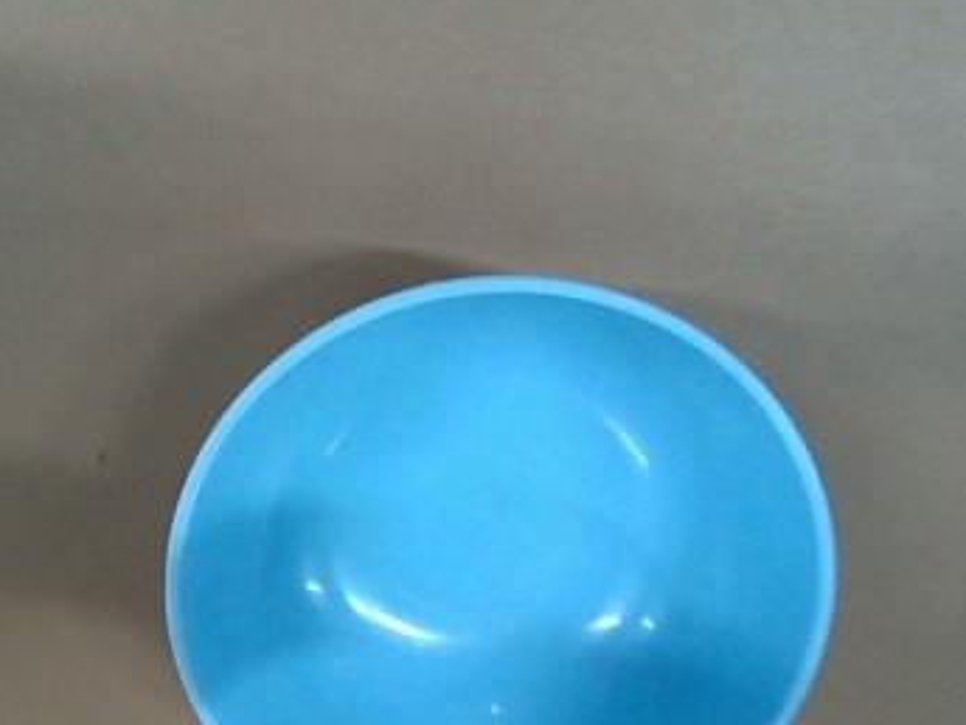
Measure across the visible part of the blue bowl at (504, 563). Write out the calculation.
Physical size: about 13.3 cm
Edges: (167, 577), (832, 577)
Apparent size = 832 - 167 = 665 px
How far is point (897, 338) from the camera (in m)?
0.254
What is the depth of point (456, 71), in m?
0.236
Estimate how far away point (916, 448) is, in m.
0.264
